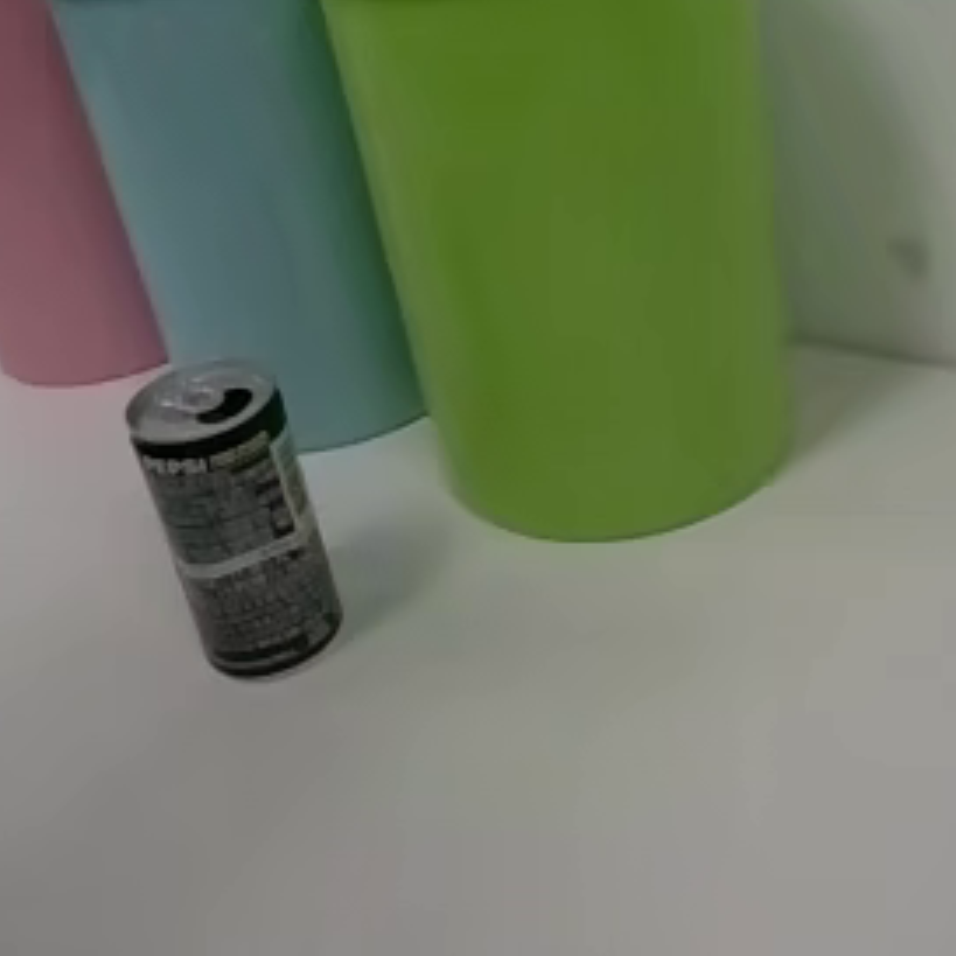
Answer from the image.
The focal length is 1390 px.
For a two-finger grasp, how wide is the can at [222, 467]?
~46 millimetres

What does the can at [222, 467] measure lengthwise?
~112 millimetres

Which has the lower depth value, the can at [222, 467] or the light blue bin at [211, 89]?
the can

